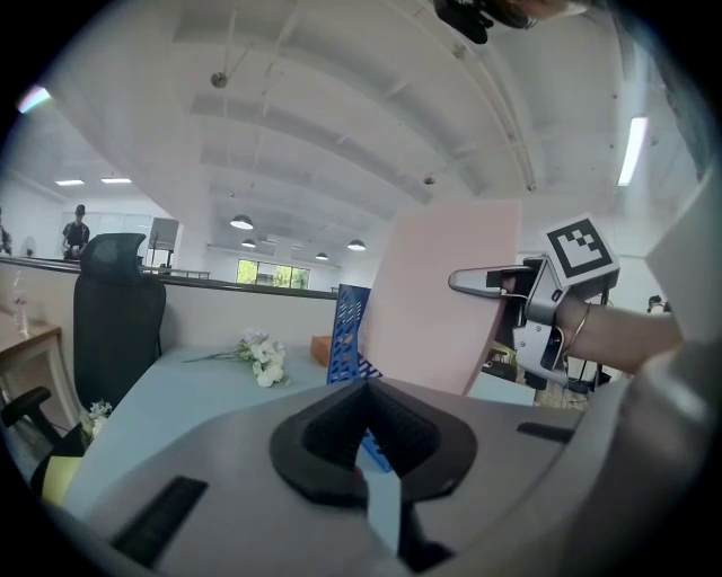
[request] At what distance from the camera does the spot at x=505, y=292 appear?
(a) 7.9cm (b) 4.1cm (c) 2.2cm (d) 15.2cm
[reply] d
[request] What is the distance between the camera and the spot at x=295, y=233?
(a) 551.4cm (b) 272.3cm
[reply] a
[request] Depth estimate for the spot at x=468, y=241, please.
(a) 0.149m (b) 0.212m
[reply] b
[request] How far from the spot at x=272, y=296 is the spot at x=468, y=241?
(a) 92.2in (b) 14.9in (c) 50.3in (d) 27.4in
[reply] d
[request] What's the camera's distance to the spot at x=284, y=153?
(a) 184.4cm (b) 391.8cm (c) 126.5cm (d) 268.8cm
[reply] d
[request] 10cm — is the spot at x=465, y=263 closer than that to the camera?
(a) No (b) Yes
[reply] a
